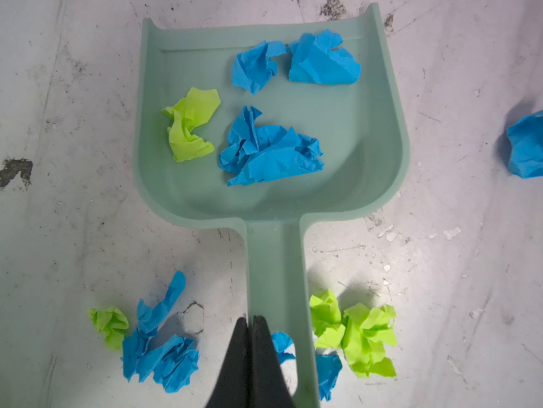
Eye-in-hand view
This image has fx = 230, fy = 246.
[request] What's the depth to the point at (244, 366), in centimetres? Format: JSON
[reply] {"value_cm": 7}
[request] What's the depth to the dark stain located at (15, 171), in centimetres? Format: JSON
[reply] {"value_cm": 16}
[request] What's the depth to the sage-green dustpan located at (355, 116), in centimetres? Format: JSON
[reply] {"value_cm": 14}
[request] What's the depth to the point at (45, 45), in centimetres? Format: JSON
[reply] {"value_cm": 16}
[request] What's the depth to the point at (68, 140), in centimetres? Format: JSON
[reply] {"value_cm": 16}
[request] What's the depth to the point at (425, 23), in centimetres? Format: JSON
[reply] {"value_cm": 15}
